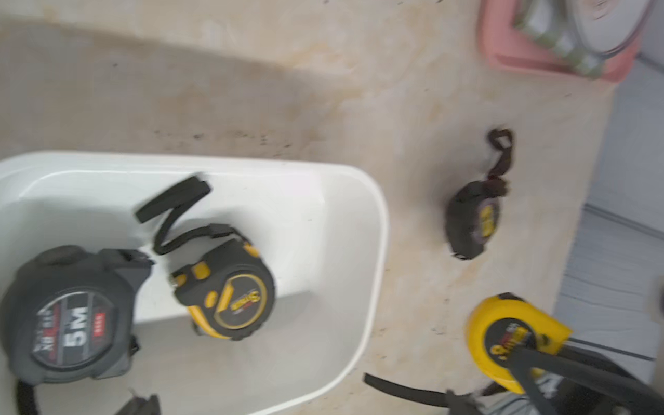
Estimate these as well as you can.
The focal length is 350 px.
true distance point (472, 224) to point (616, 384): 0.165 m.
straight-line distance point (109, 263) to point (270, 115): 0.141 m.
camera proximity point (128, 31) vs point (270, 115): Point (128, 31).
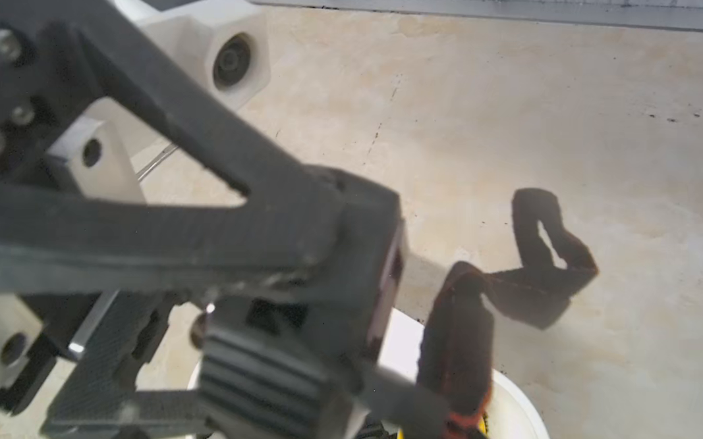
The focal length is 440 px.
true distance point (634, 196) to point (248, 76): 0.328 m.
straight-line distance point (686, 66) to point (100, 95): 0.446 m.
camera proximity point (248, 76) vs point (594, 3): Point (248, 76).
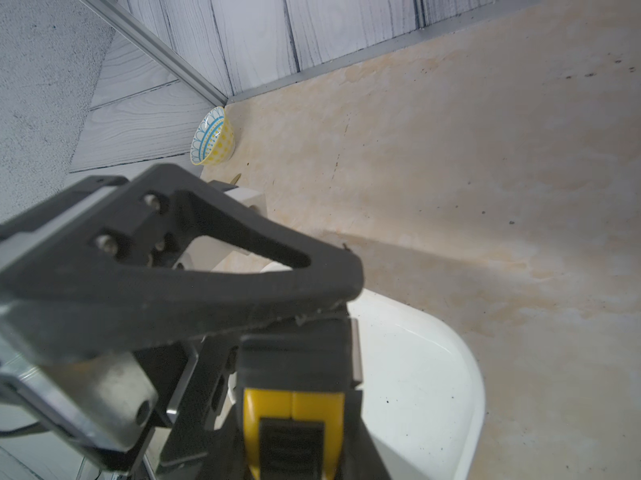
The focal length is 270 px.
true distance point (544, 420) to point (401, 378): 0.100 m.
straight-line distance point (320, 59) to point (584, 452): 0.543 m.
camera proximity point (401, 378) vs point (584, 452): Point (584, 452).
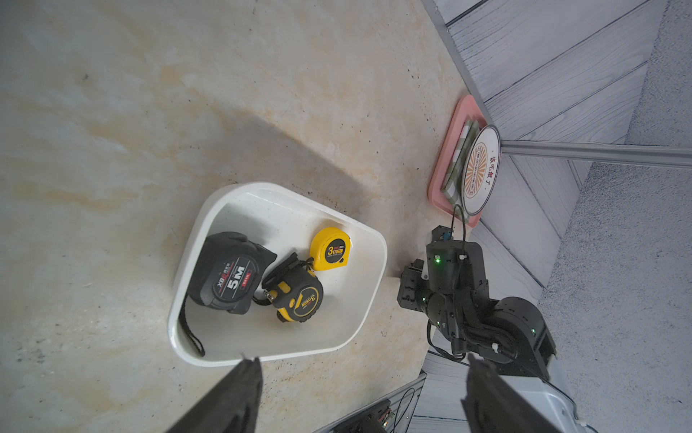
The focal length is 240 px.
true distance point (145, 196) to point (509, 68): 0.598 m.
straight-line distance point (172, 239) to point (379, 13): 0.346 m.
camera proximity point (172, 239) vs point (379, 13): Point (172, 239).
